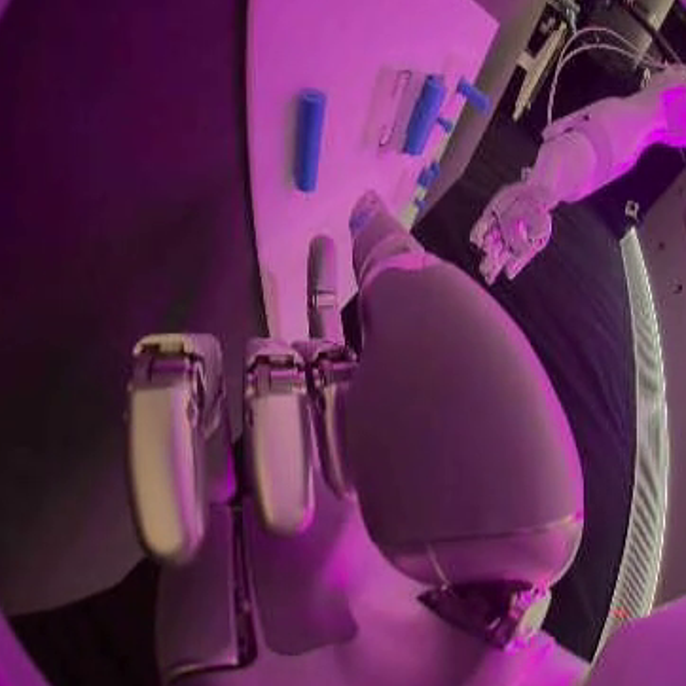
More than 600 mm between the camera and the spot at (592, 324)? Yes.
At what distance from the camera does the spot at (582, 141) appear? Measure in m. About 0.227 m.
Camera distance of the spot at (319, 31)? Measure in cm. About 9.0 cm.
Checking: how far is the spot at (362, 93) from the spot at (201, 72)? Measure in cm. About 11.7 cm.
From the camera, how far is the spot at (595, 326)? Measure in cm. About 113.1 cm.
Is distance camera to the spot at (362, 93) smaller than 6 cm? No.
